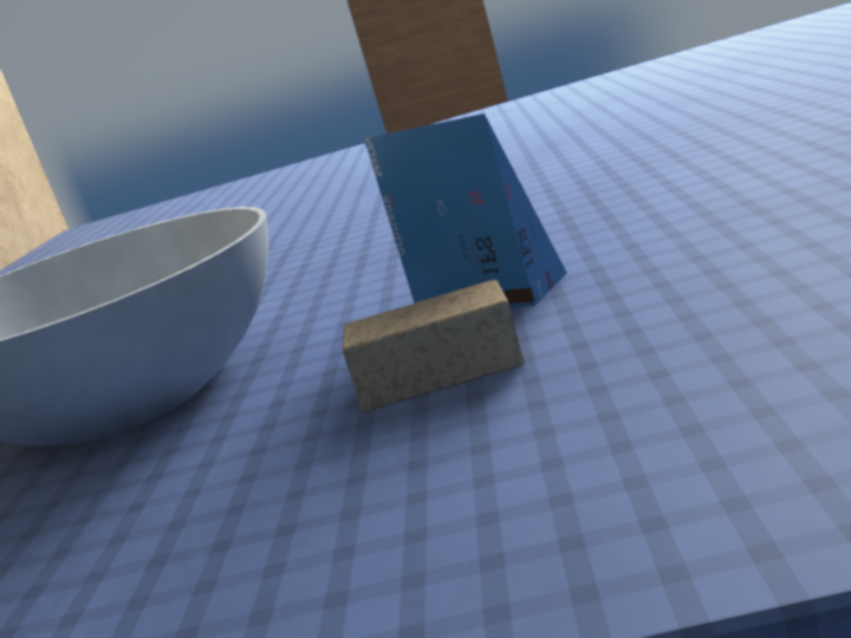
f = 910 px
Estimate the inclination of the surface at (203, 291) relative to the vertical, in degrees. about 15°
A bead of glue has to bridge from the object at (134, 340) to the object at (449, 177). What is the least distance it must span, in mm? about 54 millimeters
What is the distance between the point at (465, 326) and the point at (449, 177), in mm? about 87 millimeters
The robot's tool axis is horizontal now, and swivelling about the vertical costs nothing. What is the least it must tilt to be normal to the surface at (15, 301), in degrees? about 20°
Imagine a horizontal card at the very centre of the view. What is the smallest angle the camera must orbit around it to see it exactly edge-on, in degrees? about 18°
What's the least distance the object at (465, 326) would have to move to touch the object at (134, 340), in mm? about 53 millimeters
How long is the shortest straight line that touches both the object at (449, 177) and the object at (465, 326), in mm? about 35 millimeters
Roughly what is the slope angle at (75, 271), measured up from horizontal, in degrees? about 75°
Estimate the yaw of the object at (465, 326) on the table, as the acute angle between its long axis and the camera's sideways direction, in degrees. about 4°
